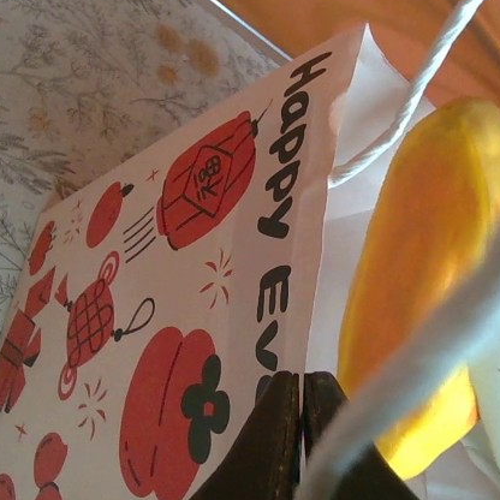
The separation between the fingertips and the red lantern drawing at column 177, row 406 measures 0.062 m.
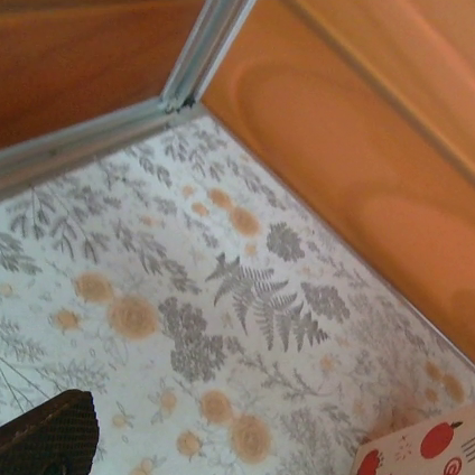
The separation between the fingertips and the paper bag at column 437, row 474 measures 0.279 m.
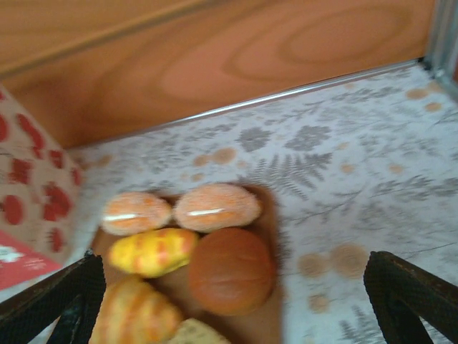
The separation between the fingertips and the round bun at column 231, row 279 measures 0.181 m.
